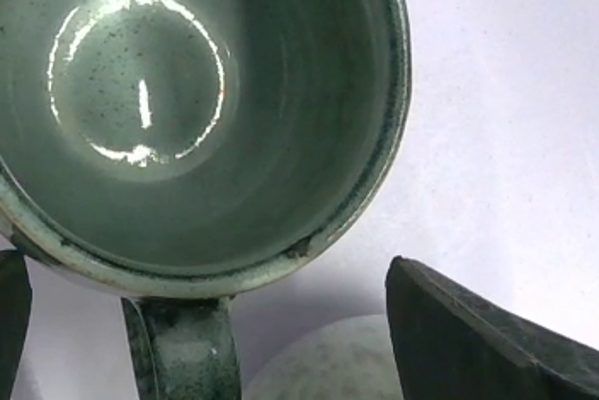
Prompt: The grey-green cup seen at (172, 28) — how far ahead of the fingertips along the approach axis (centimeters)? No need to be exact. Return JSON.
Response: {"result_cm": 5}

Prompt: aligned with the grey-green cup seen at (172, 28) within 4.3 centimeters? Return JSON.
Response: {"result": true}

